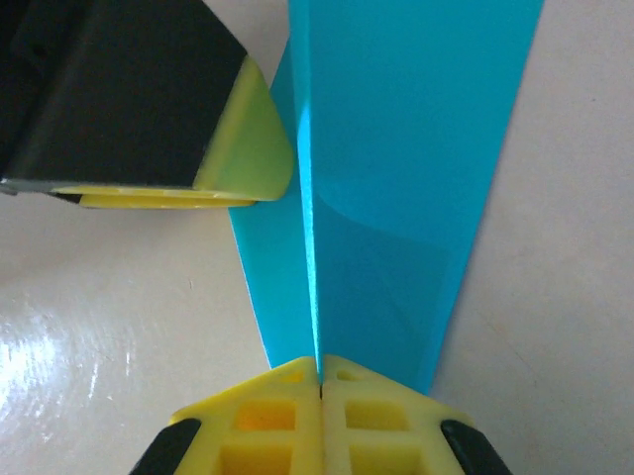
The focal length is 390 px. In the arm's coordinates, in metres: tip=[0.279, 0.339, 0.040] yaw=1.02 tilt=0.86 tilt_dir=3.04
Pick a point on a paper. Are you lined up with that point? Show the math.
Paper: pixel (397, 169)
Where the gripper would land if lowered vertically: (362, 371)
Gap right in the image ~ 0.016 m
Gap up in the image ~ 0.062 m
Image right, in the arm's axes = (cos(yaw), sin(yaw)) = (cos(1.02), sin(1.02)) = (0.523, 0.852)
Image up, in the arm's axes = (-sin(yaw), cos(yaw)) = (-0.852, 0.523)
Move = gap right * image right + gap up * image up = 0.016 * (0.523, 0.852) + 0.062 * (-0.852, 0.523) = (-0.044, 0.046) m
New position = tip + move = (0.279, 0.339) + (-0.044, 0.046) = (0.235, 0.385) m
Length of the move = sqrt((-0.044)**2 + 0.046**2) = 0.064 m
Lined up (within 0.02 m)? 0.064 >= 0.02, so no
